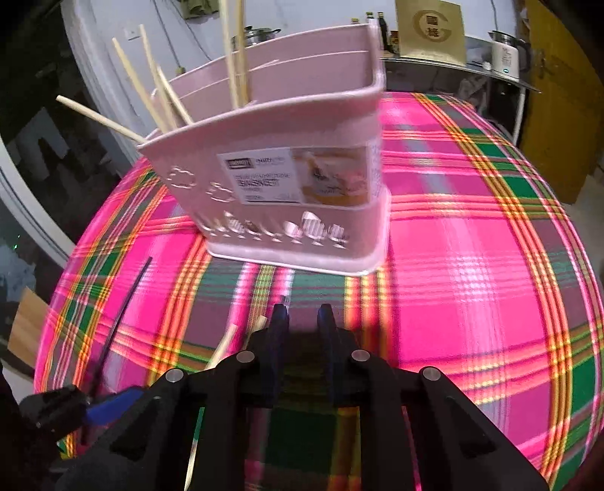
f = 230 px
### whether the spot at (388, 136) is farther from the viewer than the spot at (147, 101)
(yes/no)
Yes

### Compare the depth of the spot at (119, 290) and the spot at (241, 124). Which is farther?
The spot at (119, 290)

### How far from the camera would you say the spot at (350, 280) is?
Roughly 14.5 cm

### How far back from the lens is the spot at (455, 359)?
Roughly 9.7 cm

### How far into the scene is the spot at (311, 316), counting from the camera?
Roughly 13.6 cm

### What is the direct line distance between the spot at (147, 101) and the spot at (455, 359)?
Roughly 25.3 cm

